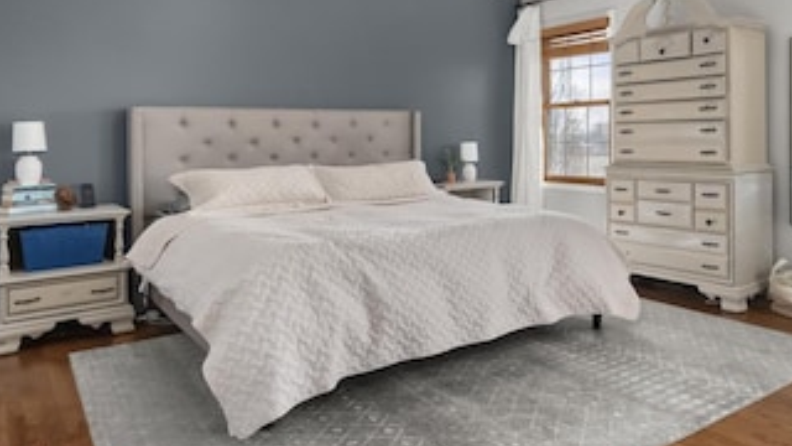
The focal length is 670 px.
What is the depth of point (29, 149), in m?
3.648
